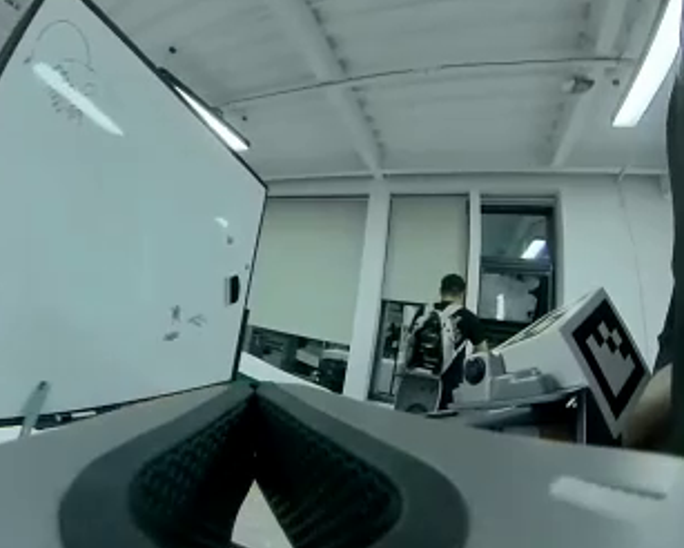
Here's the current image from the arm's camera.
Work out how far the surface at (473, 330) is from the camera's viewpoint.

Around 251.6 cm.

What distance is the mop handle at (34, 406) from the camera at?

It's 47.0 cm away.

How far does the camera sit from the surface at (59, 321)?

The surface at (59, 321) sits about 52.9 cm away.

